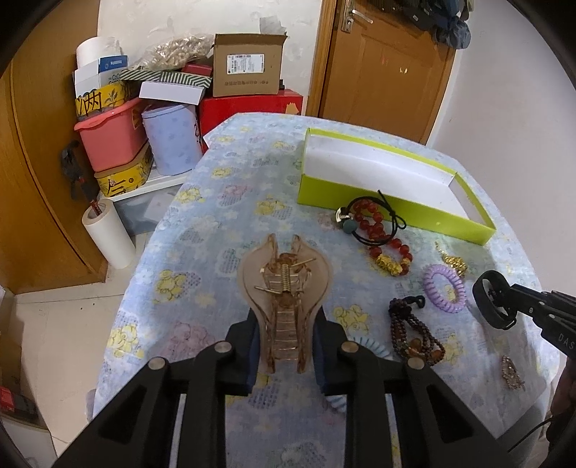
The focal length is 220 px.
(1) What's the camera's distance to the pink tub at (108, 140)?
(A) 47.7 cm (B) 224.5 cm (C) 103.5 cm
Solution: (A)
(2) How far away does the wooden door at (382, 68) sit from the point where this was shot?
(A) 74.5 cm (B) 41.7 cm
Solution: (A)
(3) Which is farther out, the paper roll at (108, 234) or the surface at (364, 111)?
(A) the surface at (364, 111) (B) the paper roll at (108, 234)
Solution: (A)
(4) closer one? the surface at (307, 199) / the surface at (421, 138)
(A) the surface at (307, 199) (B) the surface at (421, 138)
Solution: (A)
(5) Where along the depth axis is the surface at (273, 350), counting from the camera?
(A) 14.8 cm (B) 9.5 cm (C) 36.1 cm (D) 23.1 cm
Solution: (B)
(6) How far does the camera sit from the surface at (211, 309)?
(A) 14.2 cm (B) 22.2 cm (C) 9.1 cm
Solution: (A)
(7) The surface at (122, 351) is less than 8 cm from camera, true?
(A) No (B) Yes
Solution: (A)
